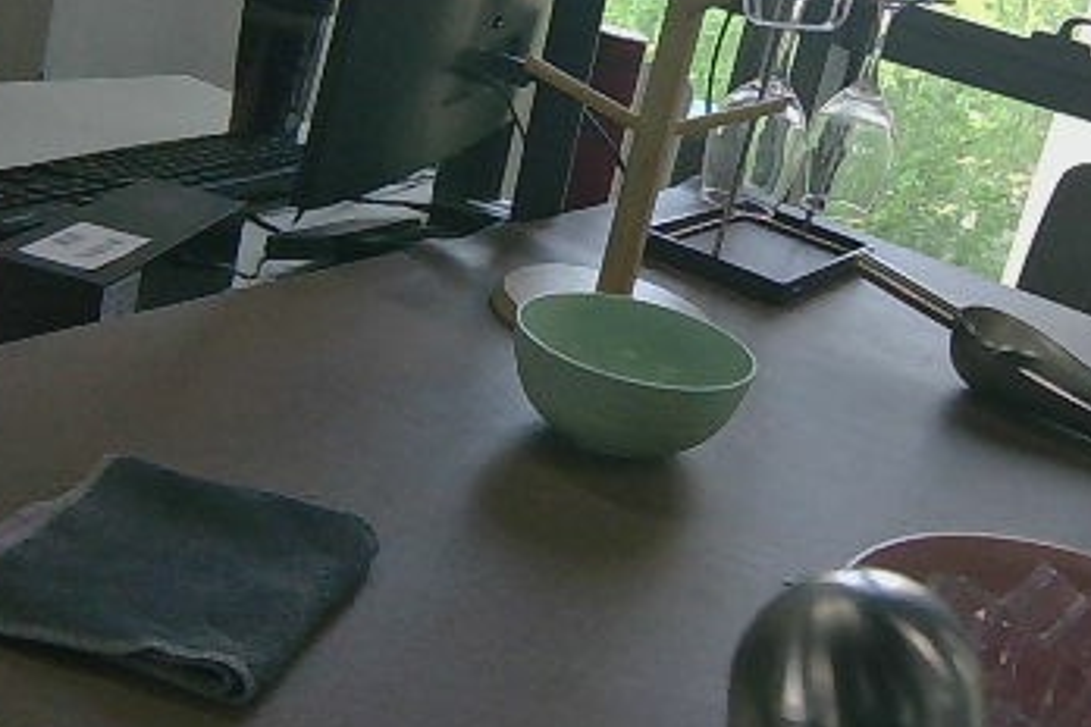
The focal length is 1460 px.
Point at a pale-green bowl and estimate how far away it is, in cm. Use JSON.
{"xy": [634, 408], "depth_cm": 73.2}
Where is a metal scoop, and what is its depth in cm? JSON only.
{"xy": [1011, 361], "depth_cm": 99.7}
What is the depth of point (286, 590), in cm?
55.8
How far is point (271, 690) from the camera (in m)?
0.513
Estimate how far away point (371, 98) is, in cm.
96.9
